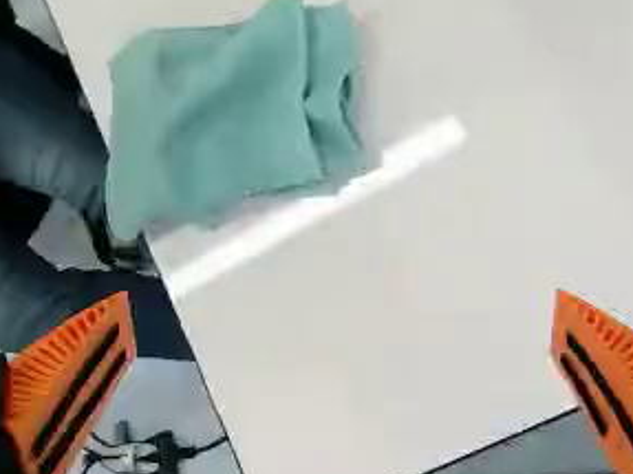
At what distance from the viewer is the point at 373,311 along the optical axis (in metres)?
0.347

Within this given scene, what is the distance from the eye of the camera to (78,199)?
0.744 meters

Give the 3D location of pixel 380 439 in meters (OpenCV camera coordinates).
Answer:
(0.041, 0.127, 0.345)

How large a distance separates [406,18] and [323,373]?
0.801 ft

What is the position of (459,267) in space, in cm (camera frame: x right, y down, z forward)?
(9.0, 1.9, 32.8)

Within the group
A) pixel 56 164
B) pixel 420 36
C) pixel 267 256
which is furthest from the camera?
pixel 56 164

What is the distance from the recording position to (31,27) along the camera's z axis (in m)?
1.460

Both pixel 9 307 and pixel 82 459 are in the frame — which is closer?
pixel 9 307

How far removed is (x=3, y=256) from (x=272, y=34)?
0.653 m

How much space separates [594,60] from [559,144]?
5.4cm

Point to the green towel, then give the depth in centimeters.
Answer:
(228, 111), 34.1 centimeters

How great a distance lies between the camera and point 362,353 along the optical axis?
34.9 centimetres

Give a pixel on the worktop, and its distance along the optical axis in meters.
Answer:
(556, 126), 0.308 meters

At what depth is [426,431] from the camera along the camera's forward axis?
0.335 metres

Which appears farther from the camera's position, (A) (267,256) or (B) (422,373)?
(A) (267,256)

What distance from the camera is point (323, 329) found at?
358 millimetres

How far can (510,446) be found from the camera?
40.53 inches

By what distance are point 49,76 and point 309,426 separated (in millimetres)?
692

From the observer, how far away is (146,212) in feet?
1.148
